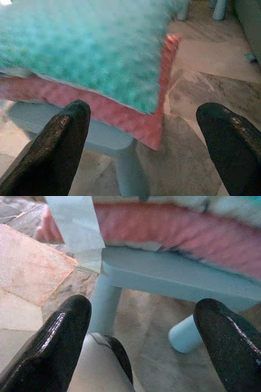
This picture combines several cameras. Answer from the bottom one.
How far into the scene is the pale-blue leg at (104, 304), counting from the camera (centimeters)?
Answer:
Its depth is about 31.8 cm.
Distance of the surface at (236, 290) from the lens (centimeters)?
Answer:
Its depth is about 26.6 cm.
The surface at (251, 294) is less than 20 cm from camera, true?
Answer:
no
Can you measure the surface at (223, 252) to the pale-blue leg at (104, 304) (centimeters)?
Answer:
It comes to 21.3 cm.
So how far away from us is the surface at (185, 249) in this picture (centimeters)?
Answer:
Depth: 23.0 cm.
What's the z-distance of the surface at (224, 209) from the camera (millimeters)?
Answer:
Its depth is about 178 mm.
